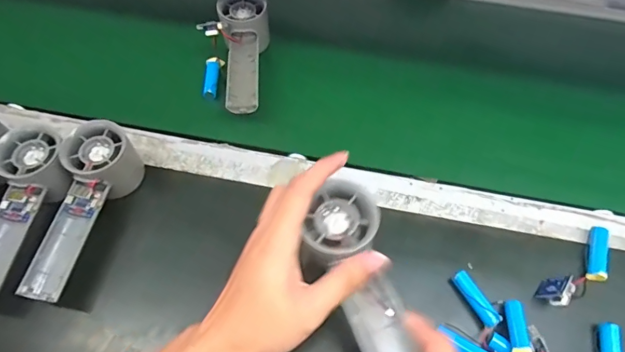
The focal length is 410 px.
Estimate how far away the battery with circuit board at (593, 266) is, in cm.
37.2
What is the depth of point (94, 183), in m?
0.346
